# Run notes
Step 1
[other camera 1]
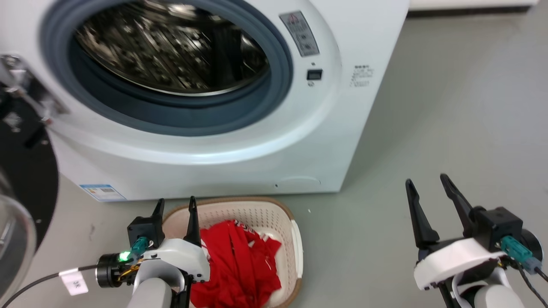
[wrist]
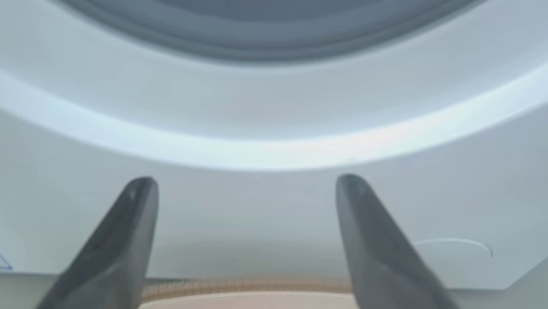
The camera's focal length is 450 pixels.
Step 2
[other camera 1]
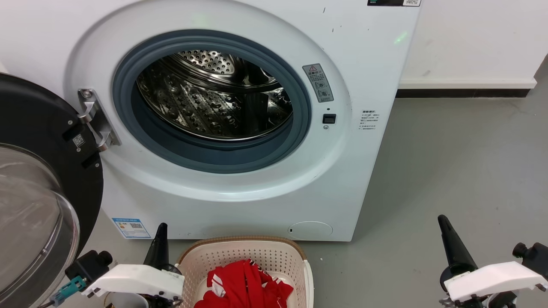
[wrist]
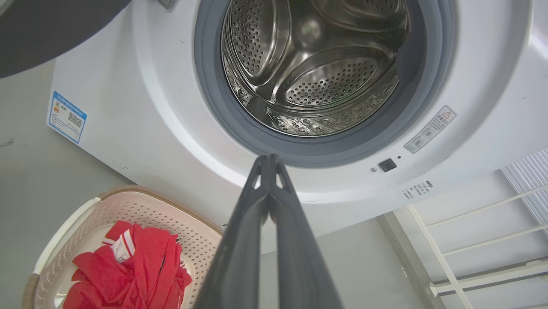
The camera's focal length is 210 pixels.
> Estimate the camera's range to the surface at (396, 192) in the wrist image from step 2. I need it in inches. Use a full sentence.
From where the picture was taken, the surface at (396, 192) in the wrist image from step 2 is about 14.7 inches away.
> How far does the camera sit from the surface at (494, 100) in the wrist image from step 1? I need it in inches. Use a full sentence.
The camera sees the surface at (494, 100) in the wrist image from step 1 at a depth of 11.7 inches.
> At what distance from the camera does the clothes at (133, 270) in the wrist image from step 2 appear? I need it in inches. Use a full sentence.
The clothes at (133, 270) in the wrist image from step 2 lies at roughly 14.1 inches from the camera.
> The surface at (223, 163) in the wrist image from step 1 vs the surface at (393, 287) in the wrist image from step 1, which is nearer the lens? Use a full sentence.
In the comparison between the surface at (223, 163) in the wrist image from step 1 and the surface at (393, 287) in the wrist image from step 1, the closer to the camera is the surface at (393, 287) in the wrist image from step 1.
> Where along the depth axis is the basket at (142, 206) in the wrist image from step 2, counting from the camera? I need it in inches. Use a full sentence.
The camera is separated from the basket at (142, 206) in the wrist image from step 2 by 16.1 inches.
